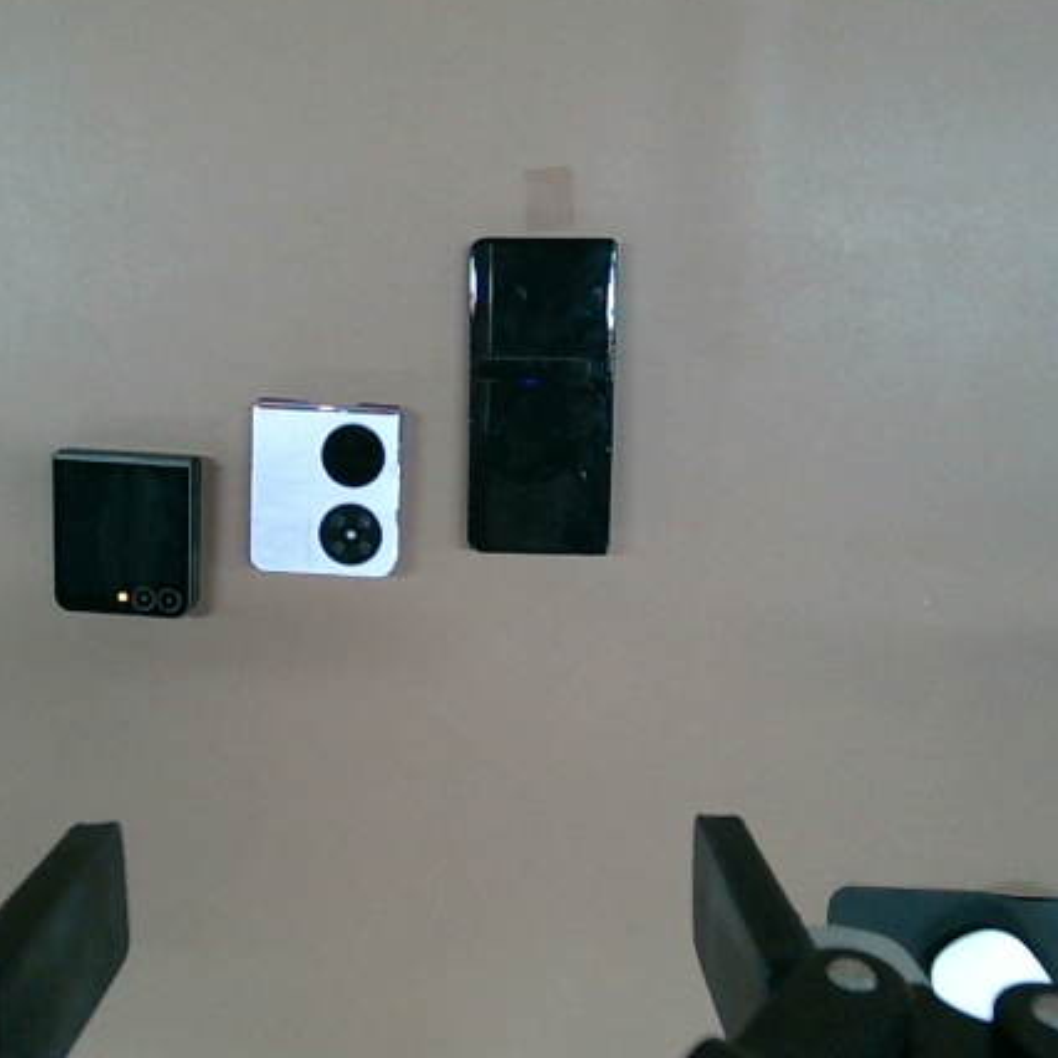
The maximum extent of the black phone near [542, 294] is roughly 15.6 cm.
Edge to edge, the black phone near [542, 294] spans 7.0 cm.
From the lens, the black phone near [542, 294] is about 47.3 cm away.
